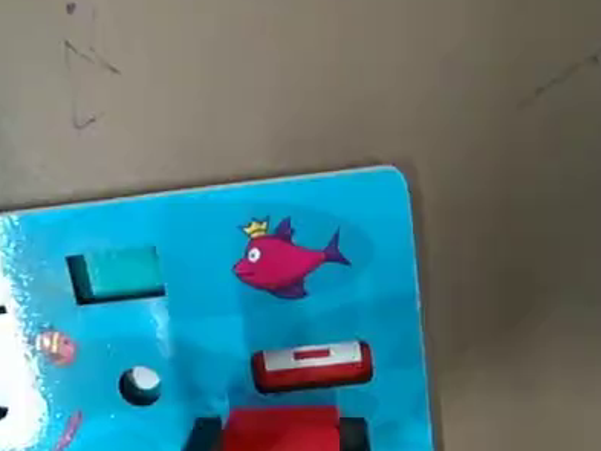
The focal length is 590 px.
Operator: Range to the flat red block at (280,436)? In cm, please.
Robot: 15.4 centimeters
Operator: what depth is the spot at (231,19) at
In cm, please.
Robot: 15.0 centimeters
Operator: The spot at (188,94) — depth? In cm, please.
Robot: 15.4 centimeters
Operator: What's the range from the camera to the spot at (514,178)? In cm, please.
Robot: 15.7 centimeters
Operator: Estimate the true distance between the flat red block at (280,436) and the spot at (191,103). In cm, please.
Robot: 9.0 centimeters
